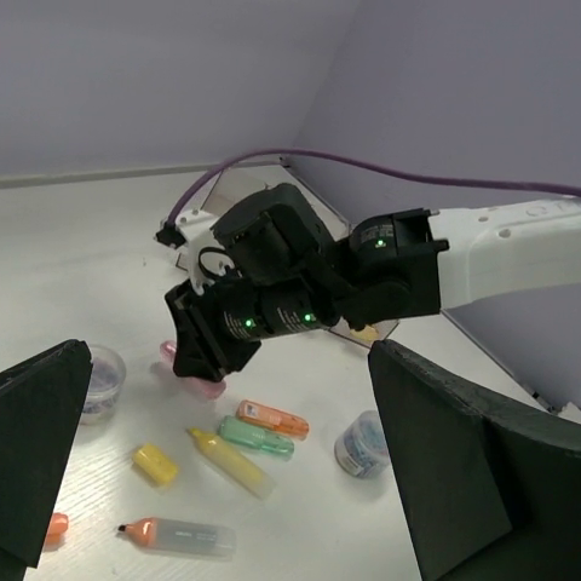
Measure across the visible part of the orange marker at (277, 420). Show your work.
Actual span ≈ 8.4 cm
Opposite edges: (239, 408), (308, 430)
Span in the image = √((308 - 239)² + (430 - 408)²) = 72 px
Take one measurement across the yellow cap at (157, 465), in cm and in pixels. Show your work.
Actual span ≈ 4.1 cm
Opposite edges: (140, 449), (172, 479)
Span in the image = √((172 - 140)² + (479 - 449)²) = 44 px
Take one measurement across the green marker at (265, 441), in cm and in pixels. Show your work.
Actual span ≈ 8.6 cm
Opposite edges: (221, 425), (293, 452)
Span in the image = √((293 - 221)² + (452 - 425)²) = 77 px
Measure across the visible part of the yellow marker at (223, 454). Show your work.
Actual span ≈ 10.2 cm
Opposite edges: (190, 428), (270, 491)
Span in the image = √((270 - 190)² + (491 - 428)²) = 102 px
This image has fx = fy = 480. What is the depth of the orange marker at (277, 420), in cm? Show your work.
Depth = focal length · actual span / span in the image = 480 · 8.4 / 72 = 56.0 cm
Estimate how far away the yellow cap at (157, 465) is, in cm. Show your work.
Depth = focal length · actual span / span in the image = 480 · 4.1 / 44 = 44.7 cm
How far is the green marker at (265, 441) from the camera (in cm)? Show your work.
Depth = focal length · actual span / span in the image = 480 · 8.6 / 77 = 53.6 cm
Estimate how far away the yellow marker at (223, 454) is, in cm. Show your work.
Depth = focal length · actual span / span in the image = 480 · 10.2 / 102 = 48.0 cm
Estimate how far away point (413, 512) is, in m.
0.114
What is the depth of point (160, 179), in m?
0.799
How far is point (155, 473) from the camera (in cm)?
43.2
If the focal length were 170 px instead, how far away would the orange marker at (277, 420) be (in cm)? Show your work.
Depth = focal length · actual span / span in the image = 170 · 8.4 / 72 = 19.8 cm
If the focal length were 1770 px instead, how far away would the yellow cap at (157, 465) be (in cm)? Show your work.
Depth = focal length · actual span / span in the image = 1770 · 4.1 / 44 = 164.9 cm
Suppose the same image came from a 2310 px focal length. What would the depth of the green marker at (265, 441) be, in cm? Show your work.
Depth = focal length · actual span / span in the image = 2310 · 8.6 / 77 = 258.0 cm
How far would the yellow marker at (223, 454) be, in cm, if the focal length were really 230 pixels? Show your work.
Depth = focal length · actual span / span in the image = 230 · 10.2 / 102 = 23.0 cm
